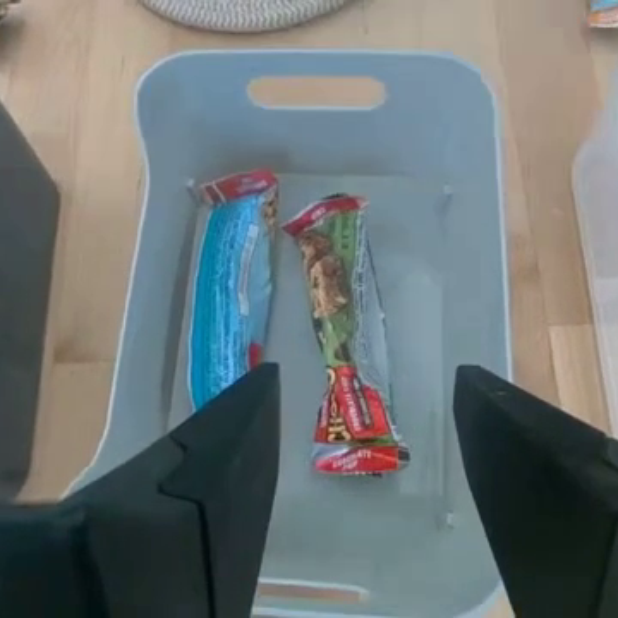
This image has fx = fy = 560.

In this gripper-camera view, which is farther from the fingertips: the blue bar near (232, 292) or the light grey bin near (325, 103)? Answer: the light grey bin
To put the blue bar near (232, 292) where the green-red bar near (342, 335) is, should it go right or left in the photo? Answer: right
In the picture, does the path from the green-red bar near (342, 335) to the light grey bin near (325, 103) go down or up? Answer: up
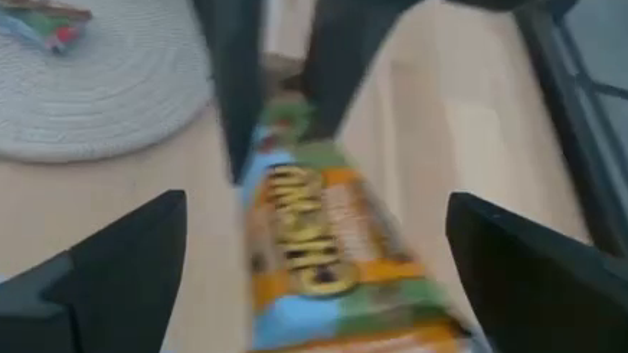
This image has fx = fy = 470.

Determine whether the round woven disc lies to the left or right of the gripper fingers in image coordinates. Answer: left
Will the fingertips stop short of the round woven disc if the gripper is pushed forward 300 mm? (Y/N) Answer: N
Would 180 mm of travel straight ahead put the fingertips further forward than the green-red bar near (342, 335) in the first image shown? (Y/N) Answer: Y
